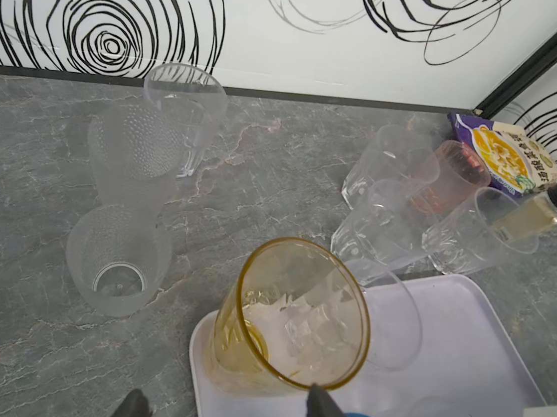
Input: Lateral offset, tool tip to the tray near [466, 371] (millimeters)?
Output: 266 right
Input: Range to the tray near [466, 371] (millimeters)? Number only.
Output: 370
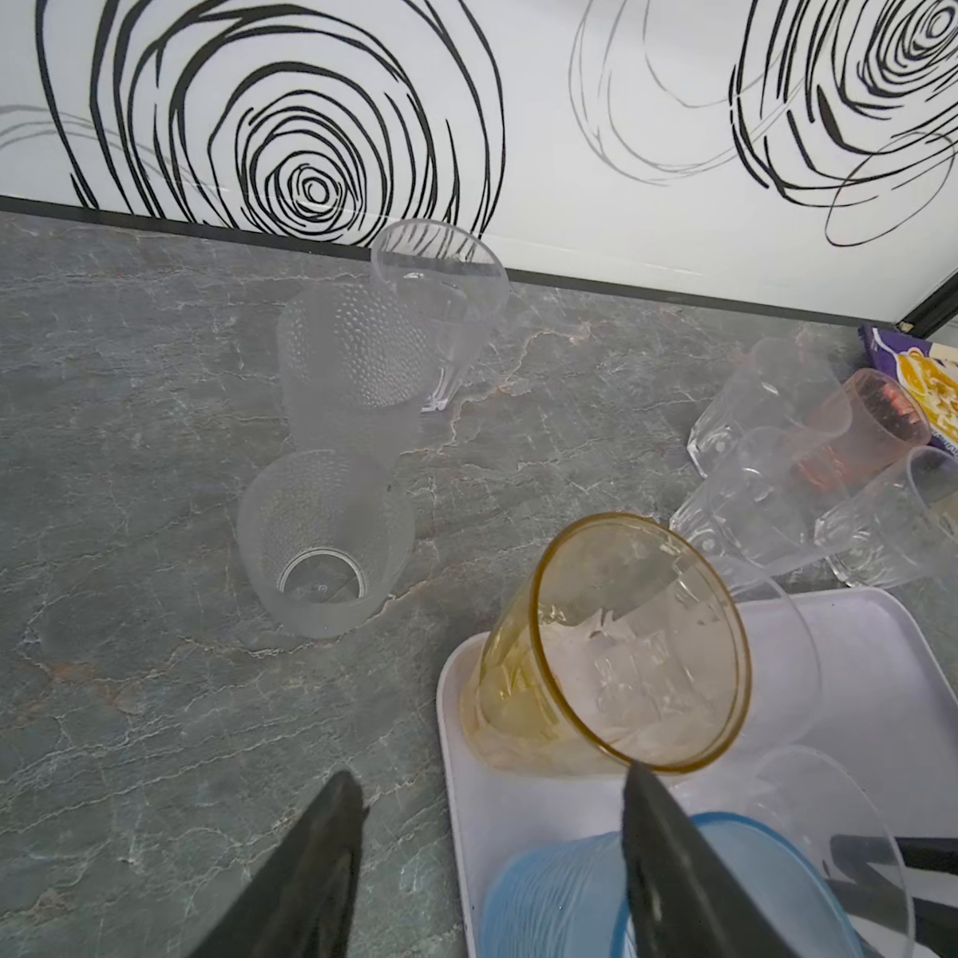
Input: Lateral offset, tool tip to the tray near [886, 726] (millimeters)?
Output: 274 right
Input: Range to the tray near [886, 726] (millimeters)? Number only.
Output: 372
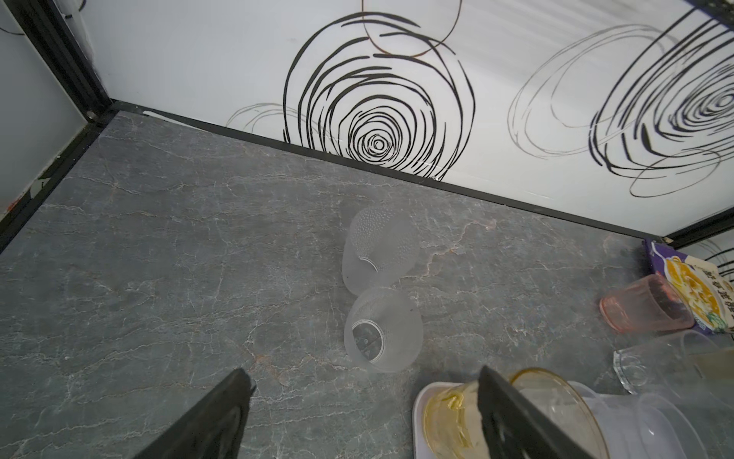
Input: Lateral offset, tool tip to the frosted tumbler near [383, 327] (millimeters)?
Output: 26 right
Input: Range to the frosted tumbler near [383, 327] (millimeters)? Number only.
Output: 311
